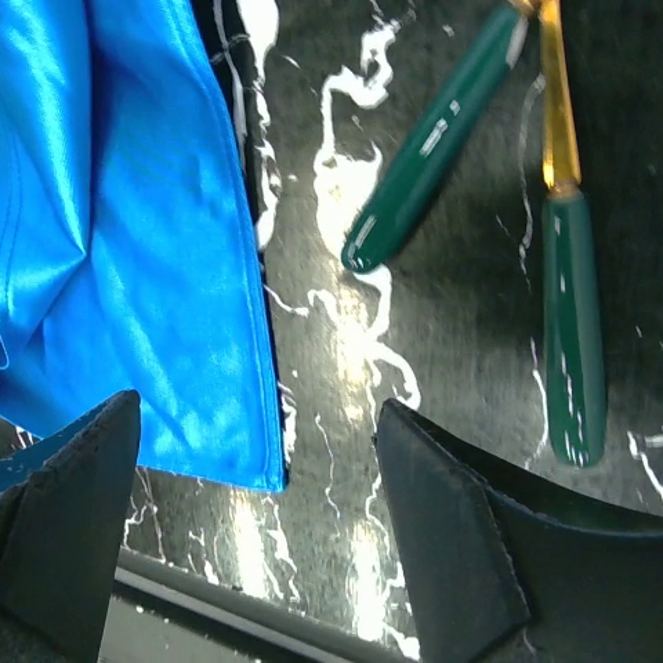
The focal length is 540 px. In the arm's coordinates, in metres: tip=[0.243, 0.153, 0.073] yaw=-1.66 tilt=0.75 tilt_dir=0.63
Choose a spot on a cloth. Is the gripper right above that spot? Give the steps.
Cloth: pixel (69, 263)
Where the gripper would land: (343, 342)
Offset right in the image ≈ -0.133 m
Offset up in the image ≈ 0.019 m
Image right, in the arm's axes = (cos(yaw), sin(yaw)) = (cos(-1.66), sin(-1.66)) = (-0.089, -0.996)
Image up, in the arm's axes = (-sin(yaw), cos(yaw)) = (0.996, -0.089)
Move = offset right * image right + offset up * image up = -0.133 * (-0.089, -0.996) + 0.019 * (0.996, -0.089) = (0.031, 0.131) m
Target = tip + move = (0.243, 0.153) + (0.031, 0.131) = (0.274, 0.284) m
Length of the move = sqrt(0.031^2 + 0.131^2) = 0.135 m
Lined up (within 0.02 m)? 0.135 >= 0.02, so no
